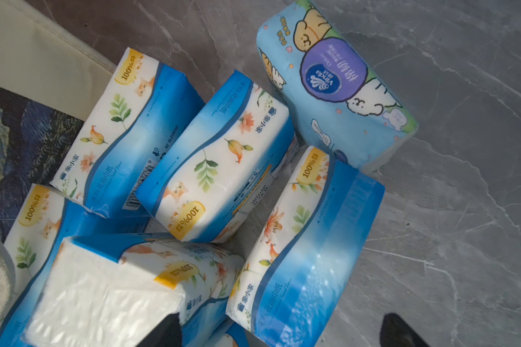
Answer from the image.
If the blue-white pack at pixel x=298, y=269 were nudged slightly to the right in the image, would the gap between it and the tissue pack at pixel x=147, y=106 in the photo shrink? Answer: No.
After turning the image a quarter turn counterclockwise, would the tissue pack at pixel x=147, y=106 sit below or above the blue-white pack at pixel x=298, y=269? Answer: Below.
